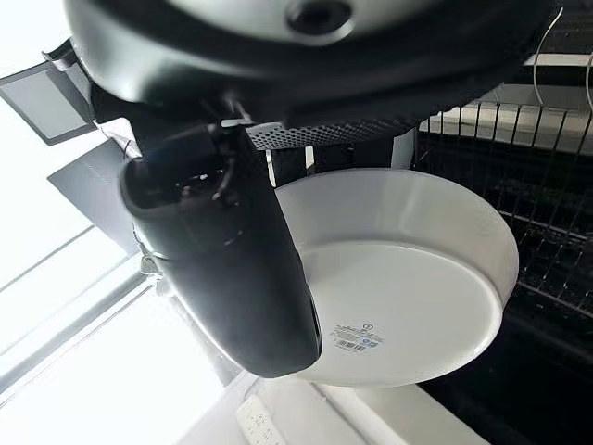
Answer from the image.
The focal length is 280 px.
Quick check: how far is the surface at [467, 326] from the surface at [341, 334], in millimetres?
76 millimetres.
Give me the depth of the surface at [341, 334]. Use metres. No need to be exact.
0.19 metres.
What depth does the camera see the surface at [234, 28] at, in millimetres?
41 millimetres.
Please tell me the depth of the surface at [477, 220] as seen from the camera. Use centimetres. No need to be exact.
15 centimetres.
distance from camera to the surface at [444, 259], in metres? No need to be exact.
0.14 metres.
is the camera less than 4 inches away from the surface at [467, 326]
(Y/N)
N.
